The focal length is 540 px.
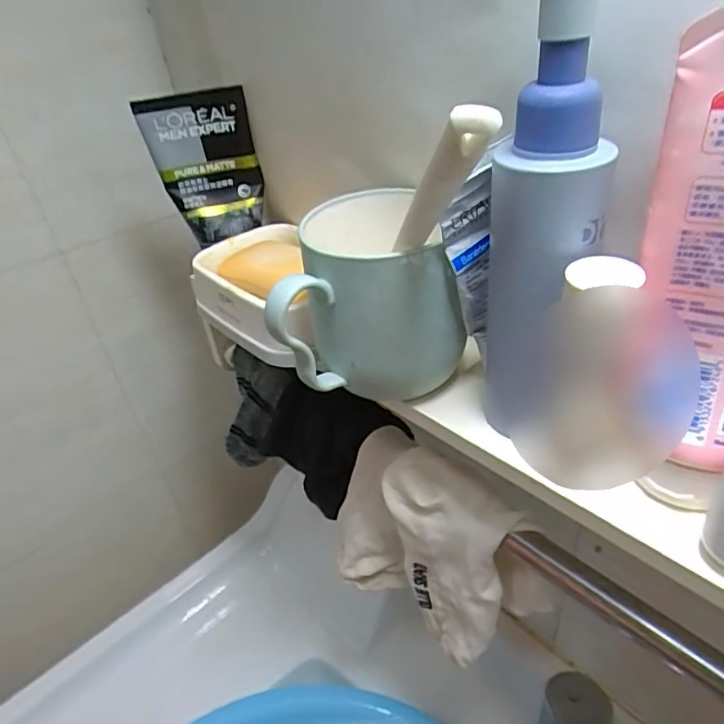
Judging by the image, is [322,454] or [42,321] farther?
[42,321]

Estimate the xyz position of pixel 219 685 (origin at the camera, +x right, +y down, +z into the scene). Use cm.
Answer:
(-14.6, 33.1, 55.7)

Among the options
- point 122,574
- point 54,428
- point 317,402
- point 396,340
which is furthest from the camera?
point 122,574

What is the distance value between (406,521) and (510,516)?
6.4 cm

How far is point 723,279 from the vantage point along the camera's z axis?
7.09 inches

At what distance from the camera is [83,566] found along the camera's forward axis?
633 millimetres

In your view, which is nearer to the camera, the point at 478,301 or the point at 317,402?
the point at 478,301

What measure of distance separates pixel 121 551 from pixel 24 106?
492mm

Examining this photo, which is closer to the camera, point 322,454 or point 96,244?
point 322,454

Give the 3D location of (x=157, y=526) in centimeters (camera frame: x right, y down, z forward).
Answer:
(-26.0, 20.9, 69.2)

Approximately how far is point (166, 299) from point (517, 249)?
451 millimetres

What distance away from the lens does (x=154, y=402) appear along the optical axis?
62.4 cm

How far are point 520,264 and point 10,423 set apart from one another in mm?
523

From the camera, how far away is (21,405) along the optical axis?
1.738 feet

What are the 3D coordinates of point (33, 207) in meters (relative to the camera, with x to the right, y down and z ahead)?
(-0.286, -0.134, 0.474)

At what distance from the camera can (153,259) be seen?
0.547 m

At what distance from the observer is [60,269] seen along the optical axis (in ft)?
1.659

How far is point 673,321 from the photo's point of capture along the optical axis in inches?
7.62

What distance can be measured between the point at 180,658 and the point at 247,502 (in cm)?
21.9

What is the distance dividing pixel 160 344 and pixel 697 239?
1.735 feet

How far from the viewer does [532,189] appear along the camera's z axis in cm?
18.7

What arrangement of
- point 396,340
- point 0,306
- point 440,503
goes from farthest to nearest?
point 0,306, point 440,503, point 396,340

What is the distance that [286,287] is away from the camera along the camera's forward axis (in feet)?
0.764
